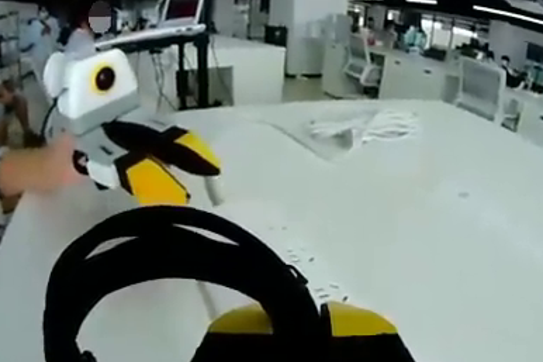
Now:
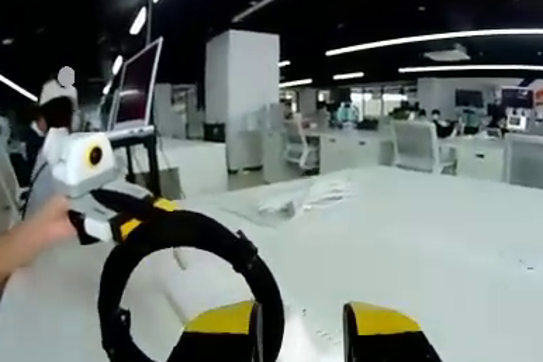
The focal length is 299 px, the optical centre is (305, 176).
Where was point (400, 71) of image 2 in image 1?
[474, 8]
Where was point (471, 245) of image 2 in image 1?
[533, 232]
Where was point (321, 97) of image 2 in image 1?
[390, 16]
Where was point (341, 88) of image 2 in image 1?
[412, 11]
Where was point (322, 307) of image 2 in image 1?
[366, 279]
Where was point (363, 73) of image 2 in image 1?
[436, 2]
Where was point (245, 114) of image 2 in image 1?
[309, 22]
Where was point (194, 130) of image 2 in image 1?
[256, 30]
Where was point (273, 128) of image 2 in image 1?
[337, 40]
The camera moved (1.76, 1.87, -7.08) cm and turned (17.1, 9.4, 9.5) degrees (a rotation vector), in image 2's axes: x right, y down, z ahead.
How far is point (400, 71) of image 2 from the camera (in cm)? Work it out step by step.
Match in image 1: (474, 8)
Lens distortion: too large to triangulate
Depth: about 508.5 cm
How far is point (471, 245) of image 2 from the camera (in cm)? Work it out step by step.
Match in image 1: (533, 232)
Lens distortion: too large to triangulate
Depth: about 41.5 cm
